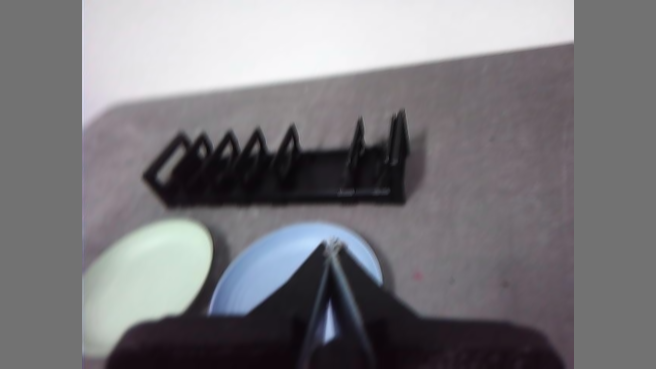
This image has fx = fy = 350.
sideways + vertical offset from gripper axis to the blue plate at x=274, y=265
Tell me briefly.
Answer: Approximately 7.8 cm left and 19.5 cm down.
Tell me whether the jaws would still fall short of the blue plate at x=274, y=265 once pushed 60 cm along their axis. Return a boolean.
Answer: false
